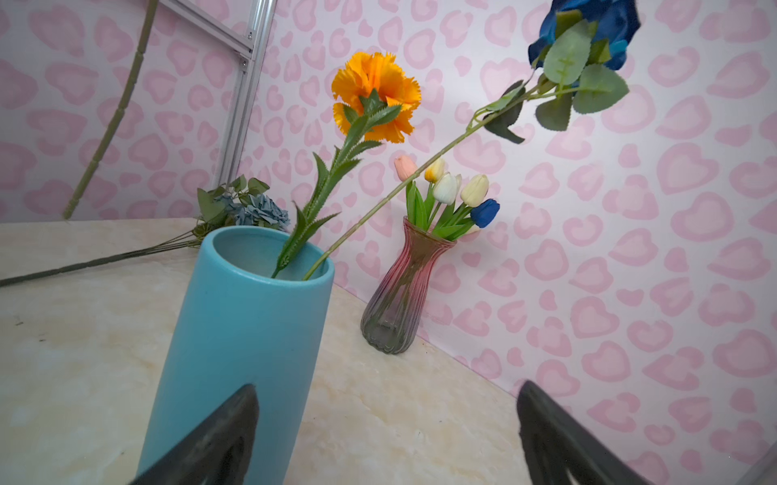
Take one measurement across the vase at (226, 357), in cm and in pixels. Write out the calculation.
Real span: about 7.8 cm
Opposite edges: (171, 343), (311, 379)
Span in the image = sqrt((311 - 171)^2 + (379 - 343)^2) = 145 px
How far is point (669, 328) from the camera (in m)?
0.451
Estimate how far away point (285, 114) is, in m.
0.684
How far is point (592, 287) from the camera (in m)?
0.486
